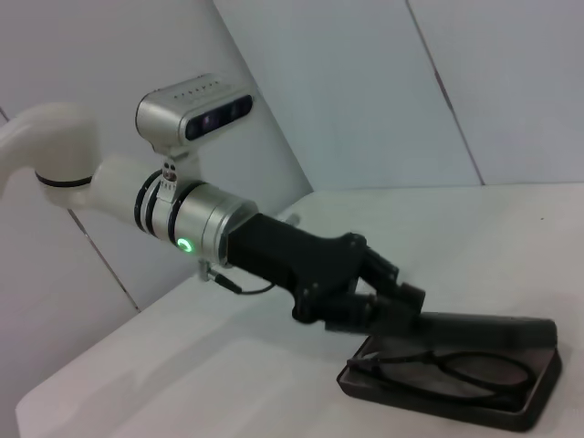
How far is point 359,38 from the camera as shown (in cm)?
68.3

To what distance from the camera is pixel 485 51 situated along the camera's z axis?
572 millimetres

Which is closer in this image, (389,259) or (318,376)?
(318,376)

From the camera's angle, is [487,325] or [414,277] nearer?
[487,325]

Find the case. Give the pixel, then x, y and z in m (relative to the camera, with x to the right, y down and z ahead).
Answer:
(438, 405), at (0.099, 0.131, 0.392)

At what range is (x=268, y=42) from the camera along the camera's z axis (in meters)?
0.819

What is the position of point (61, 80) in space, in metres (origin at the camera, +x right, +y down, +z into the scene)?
(-0.327, -0.193, 0.773)

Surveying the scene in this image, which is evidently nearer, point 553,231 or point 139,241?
point 553,231

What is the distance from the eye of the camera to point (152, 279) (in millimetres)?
869

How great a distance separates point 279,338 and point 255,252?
0.215 m

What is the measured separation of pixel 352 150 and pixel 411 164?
0.355 ft

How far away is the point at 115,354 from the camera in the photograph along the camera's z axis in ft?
2.439

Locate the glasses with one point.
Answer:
[456,374]

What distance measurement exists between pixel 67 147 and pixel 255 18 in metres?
0.455

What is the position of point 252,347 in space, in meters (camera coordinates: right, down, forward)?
(-0.049, 0.137, 0.597)

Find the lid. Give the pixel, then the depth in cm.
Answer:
(493, 329), 38.4 cm

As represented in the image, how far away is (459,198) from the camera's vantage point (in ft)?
2.292

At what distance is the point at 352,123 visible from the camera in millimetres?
795

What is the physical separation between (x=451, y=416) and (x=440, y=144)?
0.395 metres

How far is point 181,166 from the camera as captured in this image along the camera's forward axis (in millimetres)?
416
